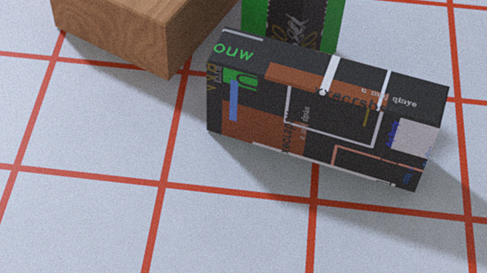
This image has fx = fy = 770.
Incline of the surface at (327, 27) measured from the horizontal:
90°
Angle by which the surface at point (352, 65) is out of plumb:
90°
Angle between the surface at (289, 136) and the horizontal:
90°
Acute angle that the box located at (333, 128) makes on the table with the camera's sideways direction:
19°
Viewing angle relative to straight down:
37°
